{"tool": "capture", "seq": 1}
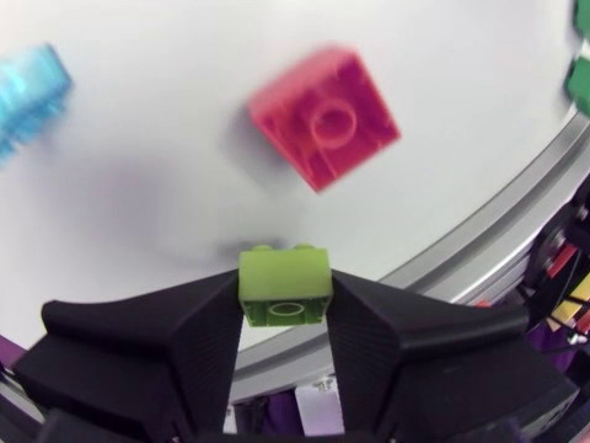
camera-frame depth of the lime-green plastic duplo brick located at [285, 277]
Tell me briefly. Looks like 9.4 cm.
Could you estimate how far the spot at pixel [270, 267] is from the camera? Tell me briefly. Roughly 9.5 cm from the viewpoint.
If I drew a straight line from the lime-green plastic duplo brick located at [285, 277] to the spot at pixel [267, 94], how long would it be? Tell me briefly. The distance is about 5.9 cm.
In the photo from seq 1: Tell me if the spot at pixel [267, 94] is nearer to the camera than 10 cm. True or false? true
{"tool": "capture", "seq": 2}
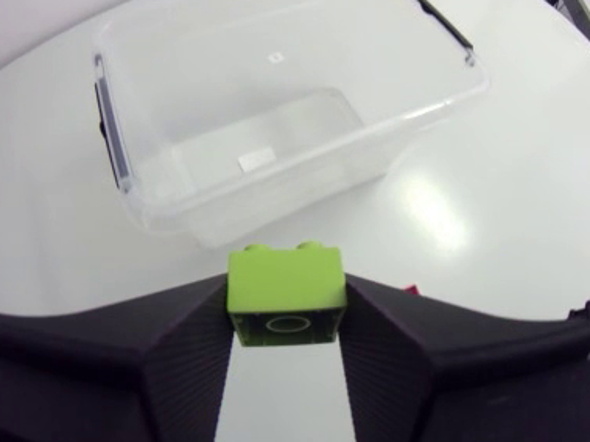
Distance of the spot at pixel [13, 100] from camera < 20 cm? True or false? false
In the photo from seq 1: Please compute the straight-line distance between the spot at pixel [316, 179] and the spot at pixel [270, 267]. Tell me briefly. It comes to 3.5 cm.
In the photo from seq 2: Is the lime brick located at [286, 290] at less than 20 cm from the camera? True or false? true
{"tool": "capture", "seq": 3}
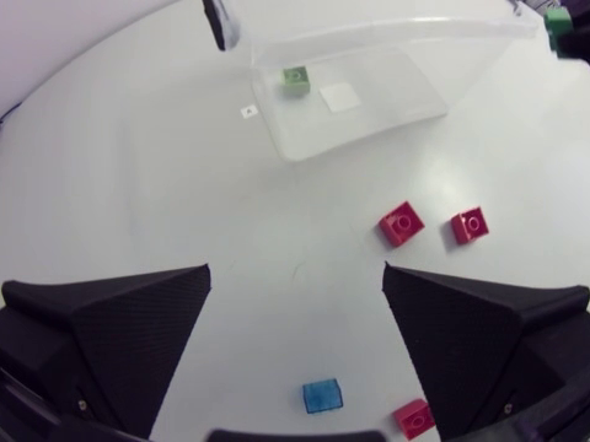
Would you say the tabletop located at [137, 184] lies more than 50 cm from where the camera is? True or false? false
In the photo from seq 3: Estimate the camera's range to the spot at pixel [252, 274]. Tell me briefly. Close to 26.0 cm.
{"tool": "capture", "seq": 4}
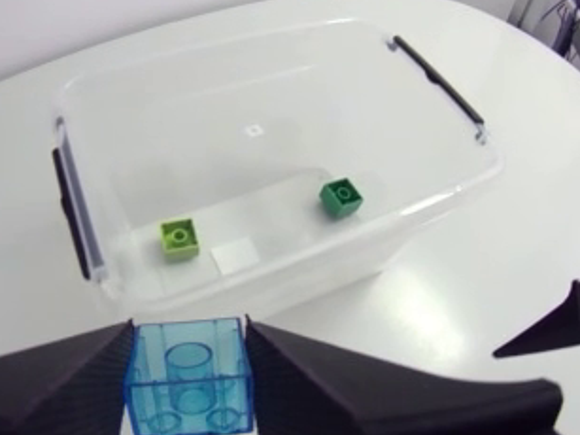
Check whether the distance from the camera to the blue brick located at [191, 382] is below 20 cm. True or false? true
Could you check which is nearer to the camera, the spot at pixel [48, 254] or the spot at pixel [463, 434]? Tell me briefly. the spot at pixel [463, 434]
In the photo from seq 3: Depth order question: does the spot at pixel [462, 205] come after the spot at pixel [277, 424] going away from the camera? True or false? true
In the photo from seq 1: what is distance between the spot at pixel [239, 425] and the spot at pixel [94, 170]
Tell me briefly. roughly 20.7 cm
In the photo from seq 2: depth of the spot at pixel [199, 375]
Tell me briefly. About 6.9 cm.
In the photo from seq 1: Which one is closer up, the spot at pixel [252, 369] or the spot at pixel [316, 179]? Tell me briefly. The spot at pixel [316, 179] sits closer.
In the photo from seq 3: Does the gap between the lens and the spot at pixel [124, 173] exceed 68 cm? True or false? false
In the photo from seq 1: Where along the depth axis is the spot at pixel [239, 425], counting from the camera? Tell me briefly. Roughly 17.6 cm.
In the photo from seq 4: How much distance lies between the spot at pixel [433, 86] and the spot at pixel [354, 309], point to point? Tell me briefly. About 20.9 cm.
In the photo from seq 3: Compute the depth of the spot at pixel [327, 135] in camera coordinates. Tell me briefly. It's 29.7 cm away.
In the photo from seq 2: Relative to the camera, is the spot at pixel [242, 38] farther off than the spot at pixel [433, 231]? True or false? false
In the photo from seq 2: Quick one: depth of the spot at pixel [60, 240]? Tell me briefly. Roughly 33.6 cm.
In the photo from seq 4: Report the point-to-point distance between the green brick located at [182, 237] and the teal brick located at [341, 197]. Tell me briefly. Approximately 16.3 cm.
